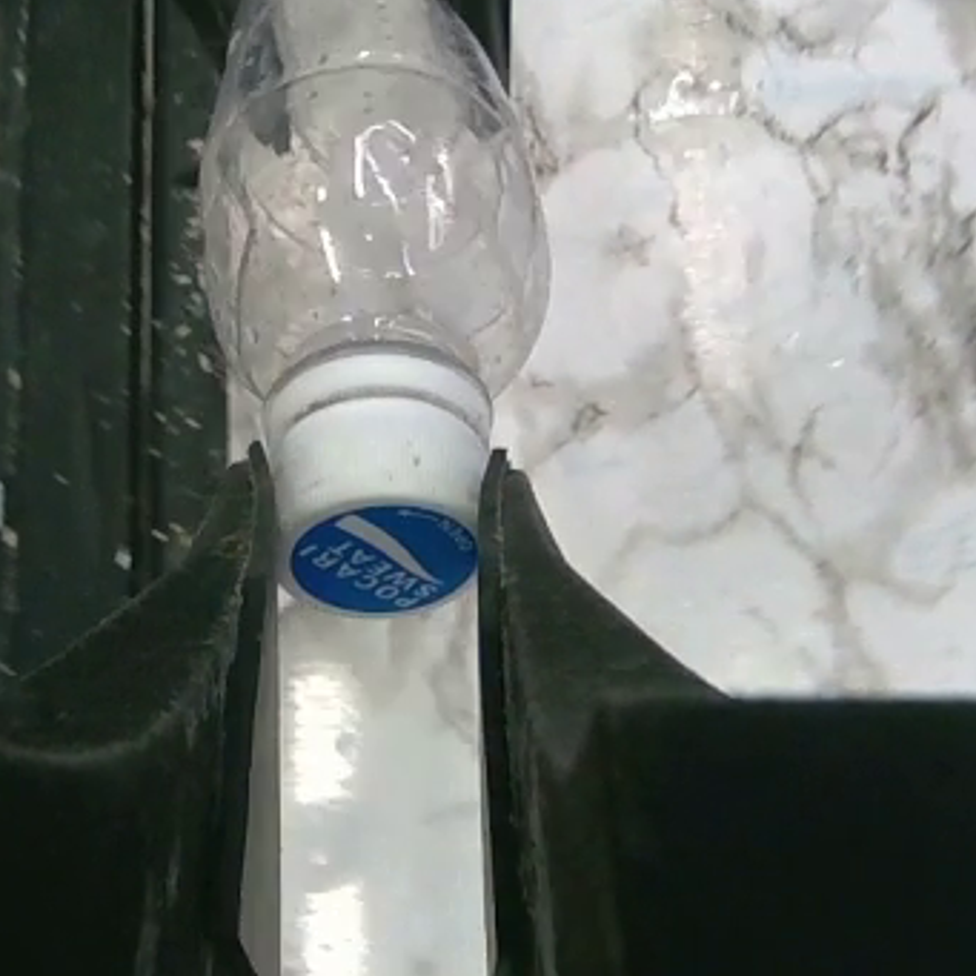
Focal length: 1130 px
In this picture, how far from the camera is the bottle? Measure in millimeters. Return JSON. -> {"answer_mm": 160}
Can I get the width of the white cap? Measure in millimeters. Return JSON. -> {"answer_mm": 26}
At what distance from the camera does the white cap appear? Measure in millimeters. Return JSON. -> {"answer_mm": 140}
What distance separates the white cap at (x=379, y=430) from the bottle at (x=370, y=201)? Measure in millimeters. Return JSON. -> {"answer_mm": 37}
